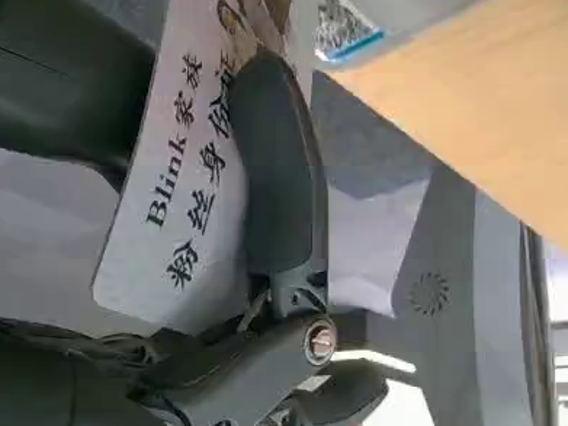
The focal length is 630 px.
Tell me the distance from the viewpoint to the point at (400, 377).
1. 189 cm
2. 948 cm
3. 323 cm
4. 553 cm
3

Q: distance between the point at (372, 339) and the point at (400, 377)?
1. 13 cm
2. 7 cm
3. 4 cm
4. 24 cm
4

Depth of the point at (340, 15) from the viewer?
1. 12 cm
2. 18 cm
2

